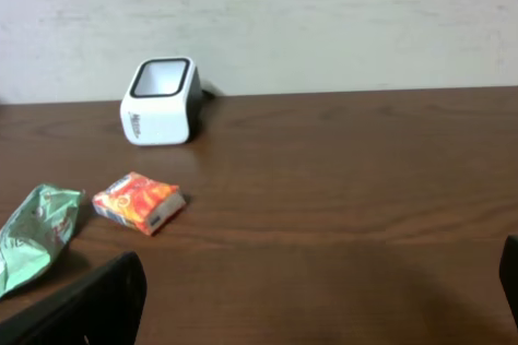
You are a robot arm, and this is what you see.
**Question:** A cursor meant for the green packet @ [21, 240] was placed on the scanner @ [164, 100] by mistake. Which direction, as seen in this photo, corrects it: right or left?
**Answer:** left

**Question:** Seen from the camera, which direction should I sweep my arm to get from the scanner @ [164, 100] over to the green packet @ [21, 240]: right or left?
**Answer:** left

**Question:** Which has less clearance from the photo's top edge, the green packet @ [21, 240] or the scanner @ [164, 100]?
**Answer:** the scanner

